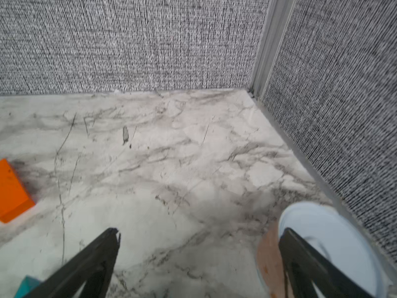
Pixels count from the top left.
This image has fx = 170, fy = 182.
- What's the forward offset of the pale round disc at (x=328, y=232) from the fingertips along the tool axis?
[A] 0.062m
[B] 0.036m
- [B] 0.036m
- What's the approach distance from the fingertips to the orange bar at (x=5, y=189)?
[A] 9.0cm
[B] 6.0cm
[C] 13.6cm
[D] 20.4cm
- [A] 9.0cm
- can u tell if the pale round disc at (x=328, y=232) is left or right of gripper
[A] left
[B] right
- [B] right
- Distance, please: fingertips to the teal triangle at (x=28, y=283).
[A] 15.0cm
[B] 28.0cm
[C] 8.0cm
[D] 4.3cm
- [A] 15.0cm
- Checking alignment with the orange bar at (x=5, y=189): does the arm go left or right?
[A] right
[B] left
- [B] left
